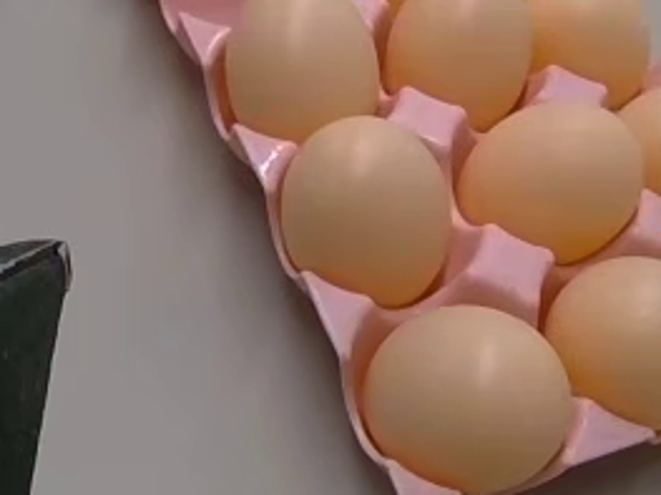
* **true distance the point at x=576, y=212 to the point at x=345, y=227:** 6 centimeters.
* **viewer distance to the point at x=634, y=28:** 28 centimeters.
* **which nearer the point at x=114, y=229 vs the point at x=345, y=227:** The point at x=345, y=227.
